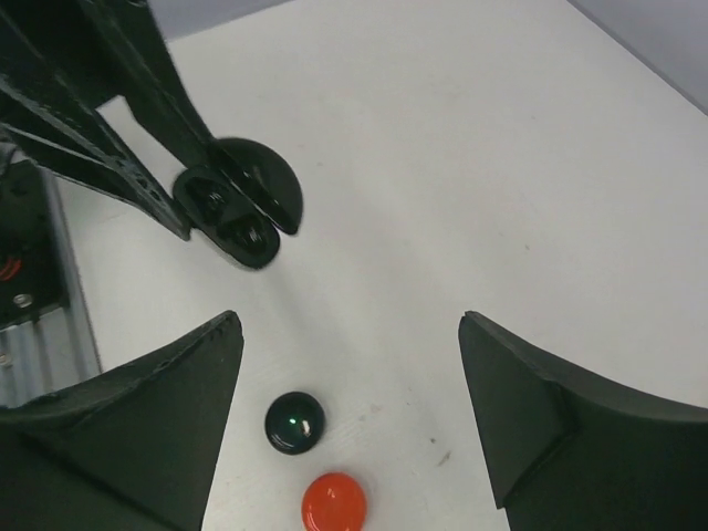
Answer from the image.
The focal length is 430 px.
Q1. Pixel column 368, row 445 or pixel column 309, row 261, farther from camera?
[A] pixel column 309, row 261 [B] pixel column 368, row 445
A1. A

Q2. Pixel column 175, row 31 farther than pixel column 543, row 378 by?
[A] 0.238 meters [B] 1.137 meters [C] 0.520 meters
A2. C

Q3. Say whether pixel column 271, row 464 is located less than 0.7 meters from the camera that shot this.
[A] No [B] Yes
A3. B

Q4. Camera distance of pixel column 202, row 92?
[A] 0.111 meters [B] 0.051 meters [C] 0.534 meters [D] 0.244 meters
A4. C

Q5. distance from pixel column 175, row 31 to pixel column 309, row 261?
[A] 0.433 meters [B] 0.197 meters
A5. A

